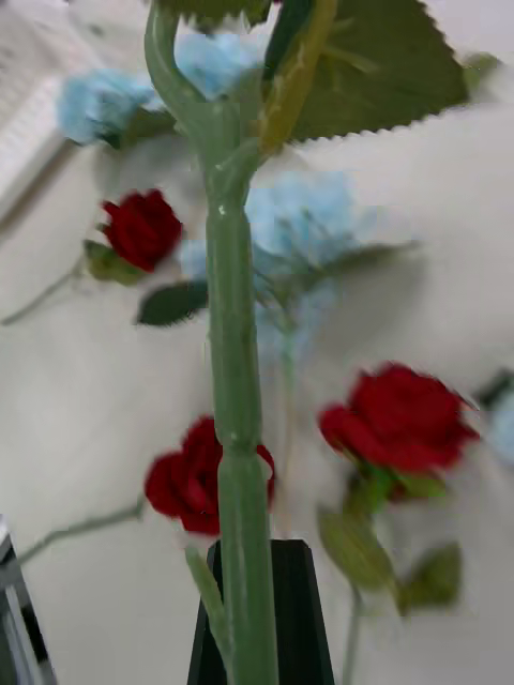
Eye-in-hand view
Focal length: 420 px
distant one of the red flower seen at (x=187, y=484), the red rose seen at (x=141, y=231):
the red rose
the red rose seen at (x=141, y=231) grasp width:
8 centimeters
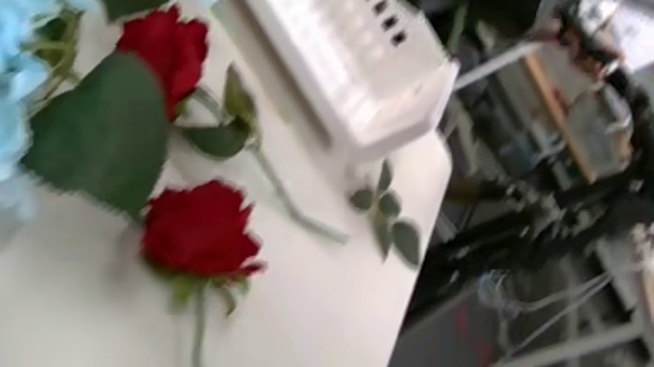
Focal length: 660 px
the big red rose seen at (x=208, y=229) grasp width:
7 centimeters
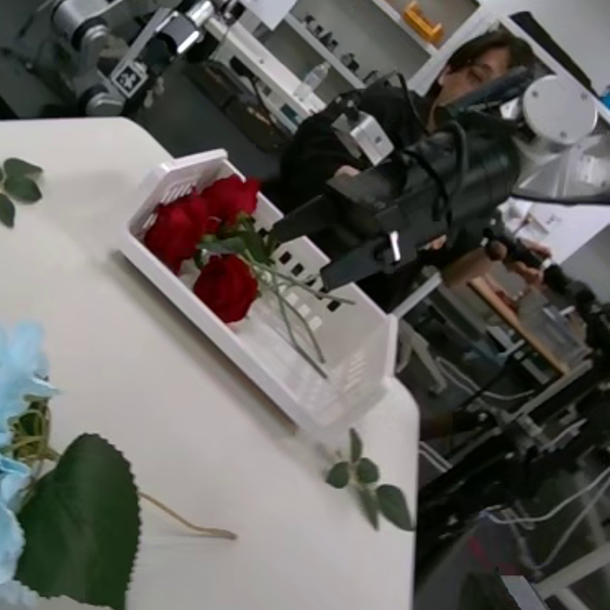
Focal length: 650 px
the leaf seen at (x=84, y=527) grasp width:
7 centimeters
